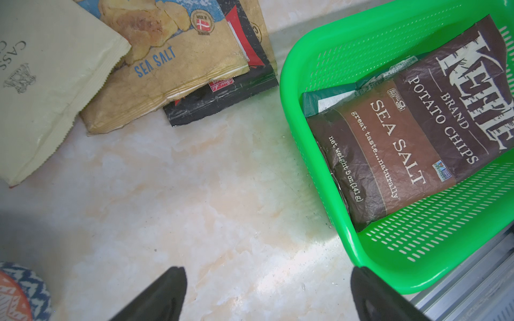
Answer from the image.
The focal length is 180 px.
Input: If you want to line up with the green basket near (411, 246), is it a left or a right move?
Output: right
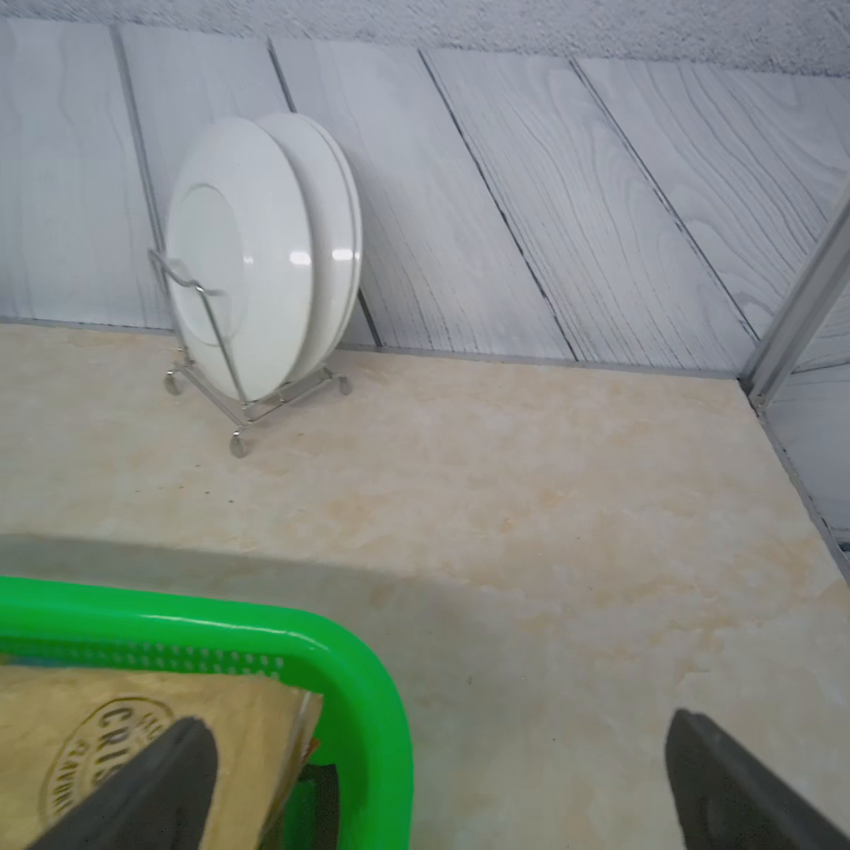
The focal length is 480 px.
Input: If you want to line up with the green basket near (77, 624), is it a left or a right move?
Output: left
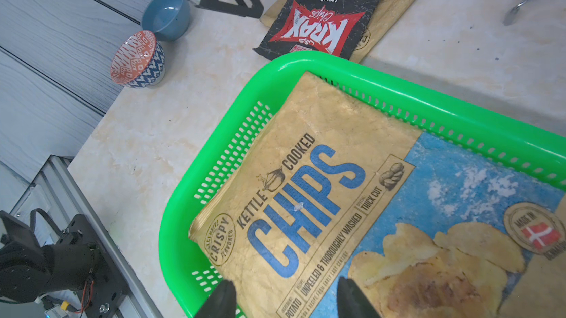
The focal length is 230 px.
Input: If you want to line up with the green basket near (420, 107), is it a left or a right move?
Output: right
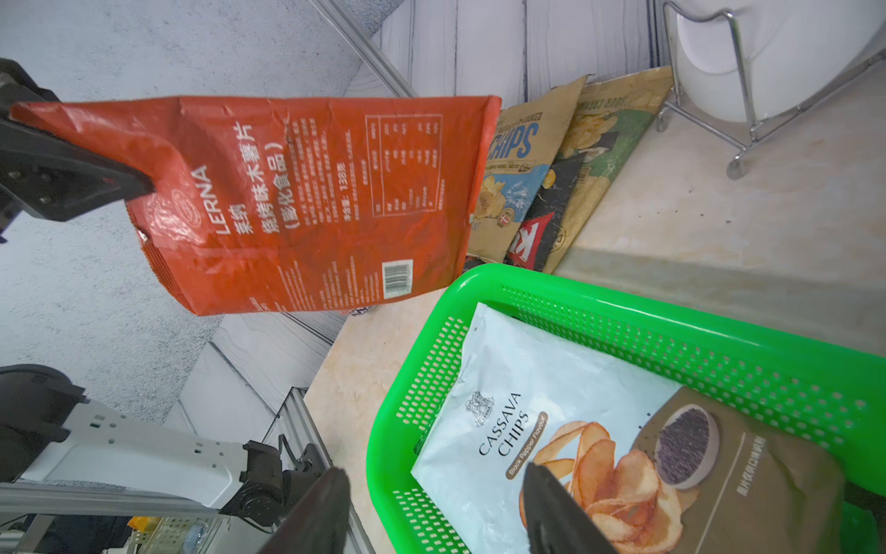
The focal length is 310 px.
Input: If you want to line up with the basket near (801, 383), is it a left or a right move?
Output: right
